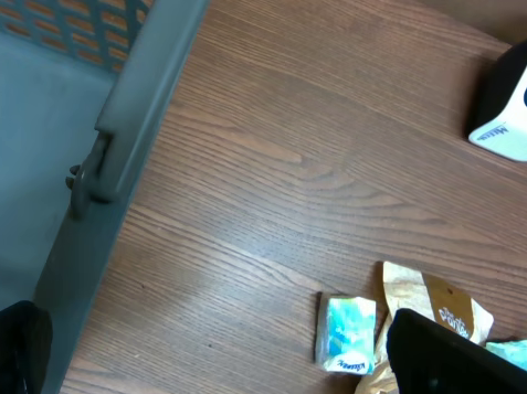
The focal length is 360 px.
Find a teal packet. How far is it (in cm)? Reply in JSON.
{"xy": [345, 312], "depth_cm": 35.5}
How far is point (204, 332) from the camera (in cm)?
36.7
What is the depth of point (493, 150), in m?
0.431
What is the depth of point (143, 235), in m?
0.373
